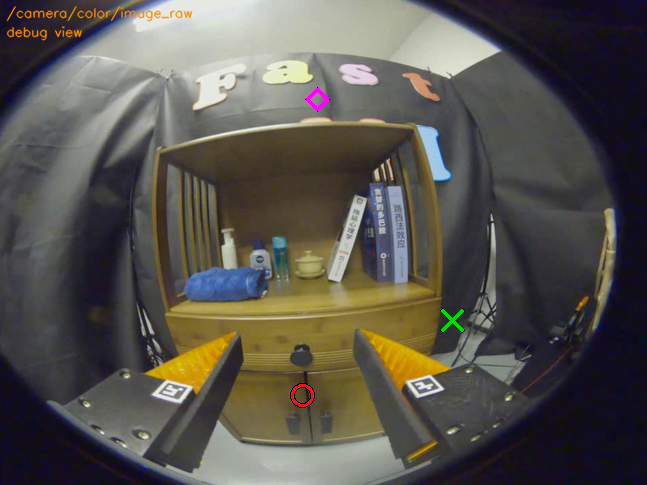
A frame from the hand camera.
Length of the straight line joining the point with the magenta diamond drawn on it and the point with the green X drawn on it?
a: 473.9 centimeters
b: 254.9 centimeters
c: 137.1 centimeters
c
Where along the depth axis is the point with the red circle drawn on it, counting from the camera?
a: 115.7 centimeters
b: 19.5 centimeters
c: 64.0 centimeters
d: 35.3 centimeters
d
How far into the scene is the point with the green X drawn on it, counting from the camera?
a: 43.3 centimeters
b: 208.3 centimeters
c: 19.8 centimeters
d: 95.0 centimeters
d
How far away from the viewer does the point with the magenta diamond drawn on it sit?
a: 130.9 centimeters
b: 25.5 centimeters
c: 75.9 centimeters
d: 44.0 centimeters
c
